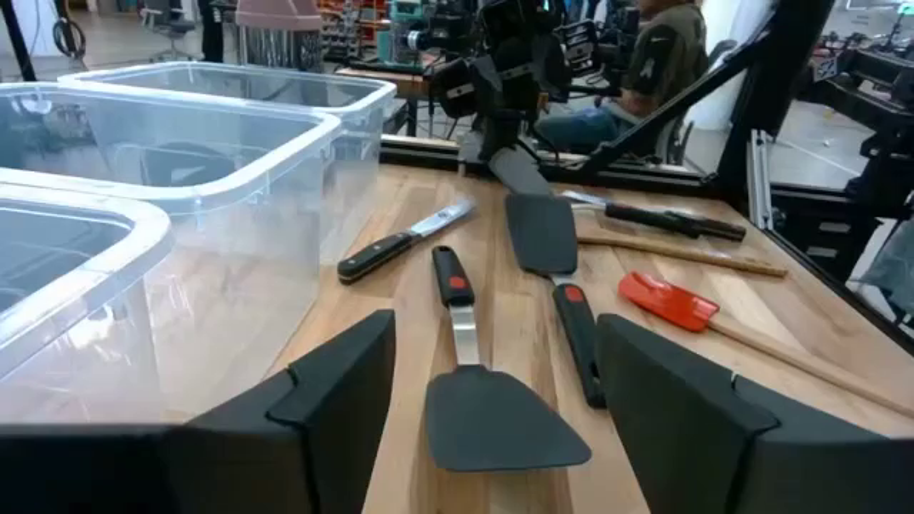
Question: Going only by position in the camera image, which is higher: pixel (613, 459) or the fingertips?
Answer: the fingertips

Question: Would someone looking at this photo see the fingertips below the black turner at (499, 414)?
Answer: no

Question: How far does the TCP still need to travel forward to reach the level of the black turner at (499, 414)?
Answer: 12.8 centimetres

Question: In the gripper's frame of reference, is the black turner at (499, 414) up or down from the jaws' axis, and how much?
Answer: 12.2 centimetres down

